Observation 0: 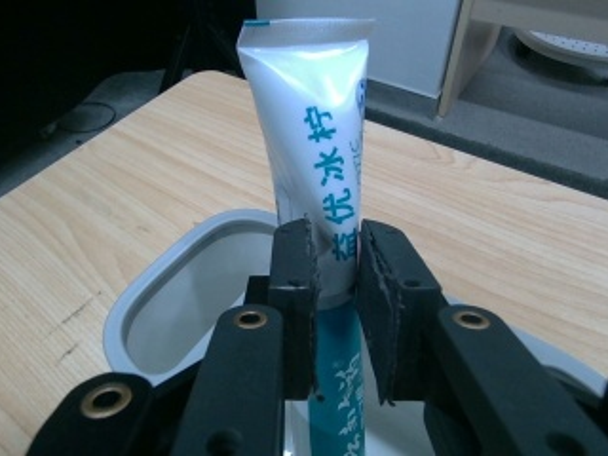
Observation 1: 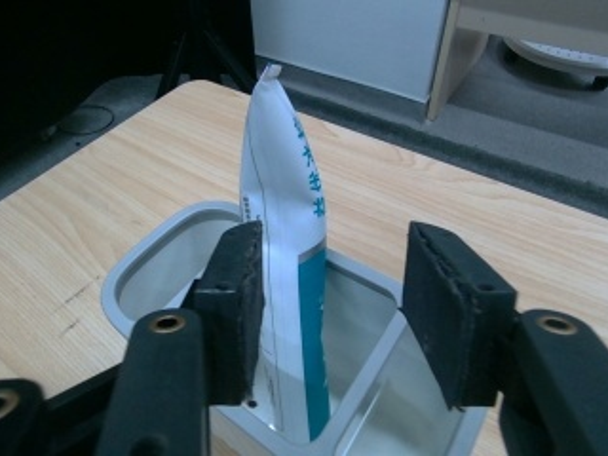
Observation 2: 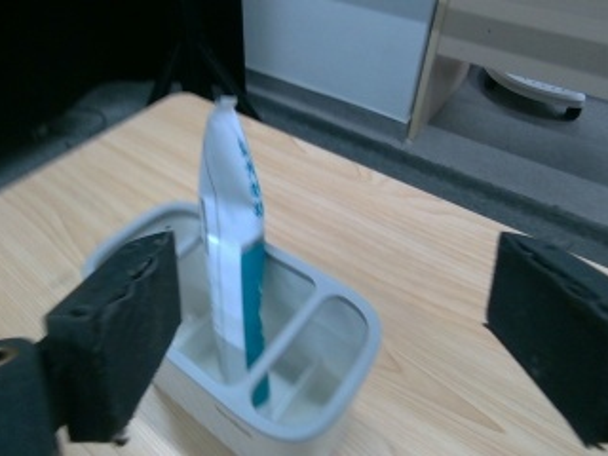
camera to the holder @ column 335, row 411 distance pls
164 millimetres
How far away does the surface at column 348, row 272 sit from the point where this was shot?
353 millimetres
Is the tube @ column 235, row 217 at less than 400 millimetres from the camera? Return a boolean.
true
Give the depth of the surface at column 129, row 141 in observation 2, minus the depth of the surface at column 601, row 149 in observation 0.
-761 millimetres
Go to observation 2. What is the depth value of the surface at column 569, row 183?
1342 millimetres
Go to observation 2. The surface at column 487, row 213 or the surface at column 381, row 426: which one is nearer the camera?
the surface at column 381, row 426
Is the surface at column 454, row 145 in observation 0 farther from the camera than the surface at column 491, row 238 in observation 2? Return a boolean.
true
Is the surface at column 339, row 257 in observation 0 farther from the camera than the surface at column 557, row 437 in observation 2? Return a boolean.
false
